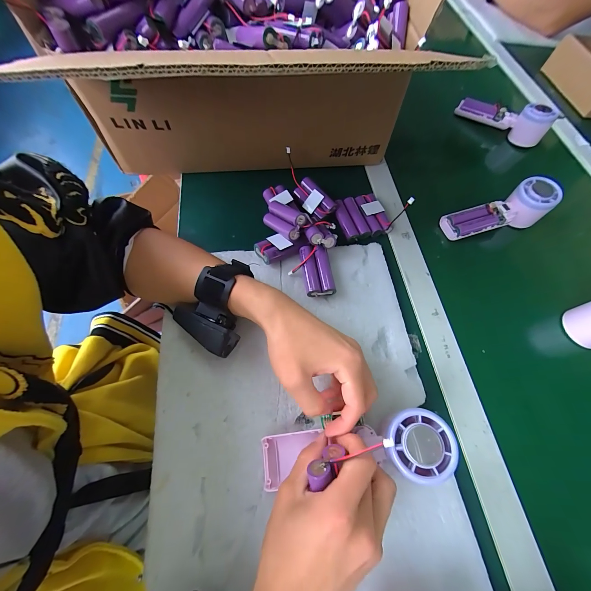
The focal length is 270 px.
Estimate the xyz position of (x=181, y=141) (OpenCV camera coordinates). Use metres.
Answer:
(-0.153, -0.206, 0.360)

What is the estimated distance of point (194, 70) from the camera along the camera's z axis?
204mm

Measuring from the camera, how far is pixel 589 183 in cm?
56.8

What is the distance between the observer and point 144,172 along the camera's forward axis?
0.404 meters

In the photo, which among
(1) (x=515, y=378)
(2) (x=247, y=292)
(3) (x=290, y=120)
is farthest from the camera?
(1) (x=515, y=378)

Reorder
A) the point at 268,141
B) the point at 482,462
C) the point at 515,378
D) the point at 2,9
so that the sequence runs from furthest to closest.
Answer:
1. the point at 2,9
2. the point at 515,378
3. the point at 268,141
4. the point at 482,462

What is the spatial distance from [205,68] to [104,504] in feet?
1.564

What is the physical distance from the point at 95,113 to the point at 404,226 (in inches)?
16.65

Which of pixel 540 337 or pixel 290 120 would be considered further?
pixel 540 337

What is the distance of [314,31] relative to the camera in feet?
1.009

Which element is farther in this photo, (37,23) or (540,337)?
(540,337)

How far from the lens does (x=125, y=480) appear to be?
0.342 metres

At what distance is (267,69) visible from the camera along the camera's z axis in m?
0.211

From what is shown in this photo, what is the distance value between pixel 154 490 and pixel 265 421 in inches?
4.35

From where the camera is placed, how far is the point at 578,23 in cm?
73.7

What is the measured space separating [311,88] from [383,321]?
0.262 meters

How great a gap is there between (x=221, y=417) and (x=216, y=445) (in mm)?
25

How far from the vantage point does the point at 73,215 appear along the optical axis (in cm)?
23.3

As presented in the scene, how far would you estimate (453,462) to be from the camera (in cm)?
21.7

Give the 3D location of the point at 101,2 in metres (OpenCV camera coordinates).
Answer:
(-0.192, -0.290, 0.265)

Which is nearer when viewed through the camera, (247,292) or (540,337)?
(247,292)

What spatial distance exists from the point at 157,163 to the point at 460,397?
1.653ft

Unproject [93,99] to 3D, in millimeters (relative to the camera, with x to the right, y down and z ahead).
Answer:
(-227, -220, 302)
